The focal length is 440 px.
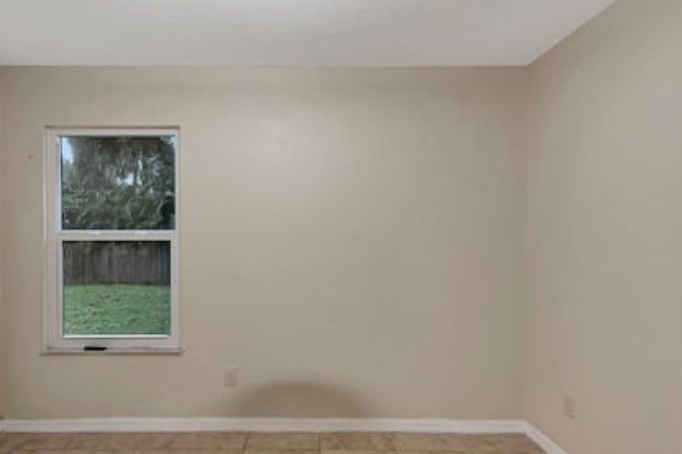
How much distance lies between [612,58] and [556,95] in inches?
18.3

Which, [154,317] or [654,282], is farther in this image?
[154,317]

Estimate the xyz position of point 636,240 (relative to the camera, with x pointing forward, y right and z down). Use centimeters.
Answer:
(205, 128, 6)

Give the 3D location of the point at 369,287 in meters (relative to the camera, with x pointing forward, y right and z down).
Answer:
(2.87, 0.17, 0.40)

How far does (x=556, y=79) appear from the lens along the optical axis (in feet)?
8.75

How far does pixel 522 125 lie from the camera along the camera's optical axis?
2.99 m

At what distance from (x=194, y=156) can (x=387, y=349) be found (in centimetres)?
178

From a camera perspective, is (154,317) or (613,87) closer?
(613,87)

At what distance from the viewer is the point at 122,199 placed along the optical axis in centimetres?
278

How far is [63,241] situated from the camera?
272 cm

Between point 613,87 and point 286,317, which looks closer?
point 613,87

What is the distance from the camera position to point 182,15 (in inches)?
82.6

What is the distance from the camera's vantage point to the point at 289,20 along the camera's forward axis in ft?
7.20

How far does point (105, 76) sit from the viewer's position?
271 cm

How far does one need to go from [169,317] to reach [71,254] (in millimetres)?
778

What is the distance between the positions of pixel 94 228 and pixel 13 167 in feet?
2.07

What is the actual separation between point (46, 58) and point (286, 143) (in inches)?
61.4

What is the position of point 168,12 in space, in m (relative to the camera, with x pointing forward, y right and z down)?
(2.06, -0.85, -1.04)

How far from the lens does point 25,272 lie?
2.65 meters

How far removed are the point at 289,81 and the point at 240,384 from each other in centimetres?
200

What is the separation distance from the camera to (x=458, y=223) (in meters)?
2.94
